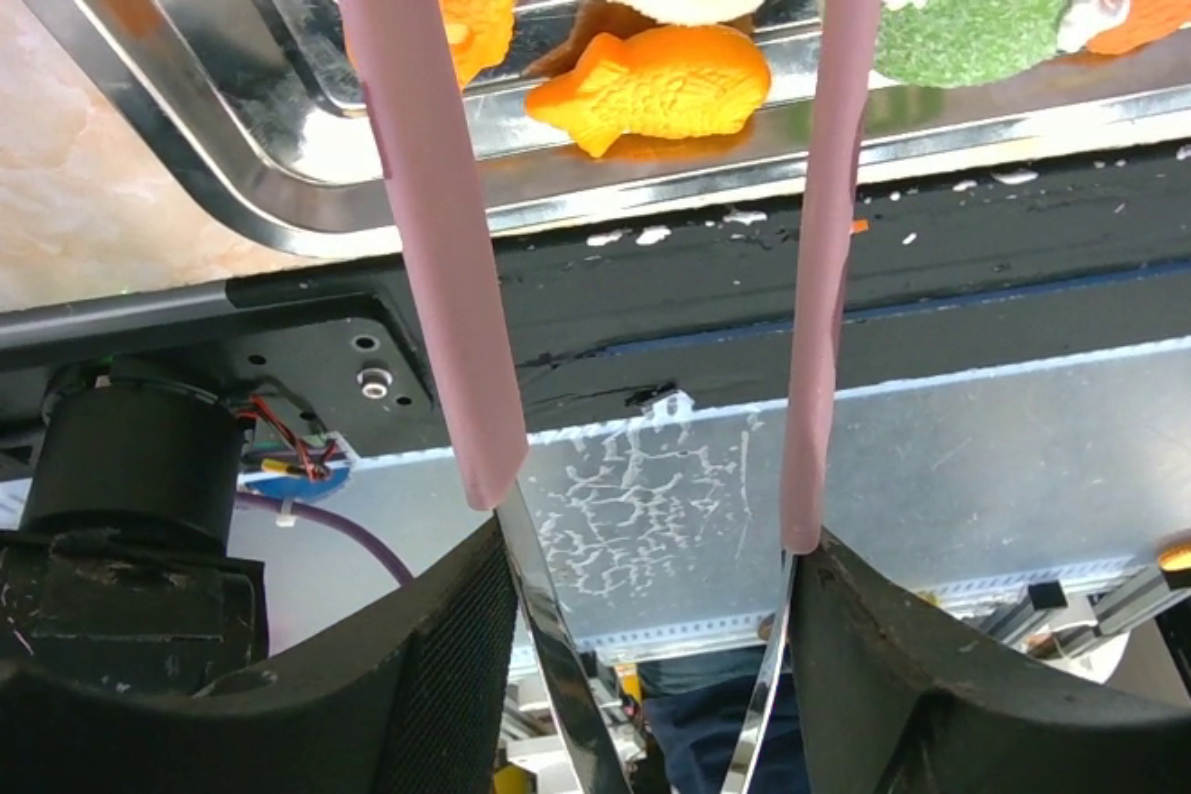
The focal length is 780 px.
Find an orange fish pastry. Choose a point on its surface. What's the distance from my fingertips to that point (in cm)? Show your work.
Where the fingertips would meet: at (651, 534), depth: about 14.9 cm
Orange fish pastry: at (679, 82), depth: about 19.4 cm
Forward = object depth - fingertip depth = 19.4 - 14.9 = 4.5 cm
Right of the fingertips: about 0.7 cm
Down from the fingertips: about -10.7 cm
Total distance = sqrt(forward^2 + right^2 + down^2) = sqrt(4.5^2 + 0.7^2 + (-10.7)^2) = 11.6 cm
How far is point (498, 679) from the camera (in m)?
0.121
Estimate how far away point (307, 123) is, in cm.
21.2
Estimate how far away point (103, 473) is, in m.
0.255
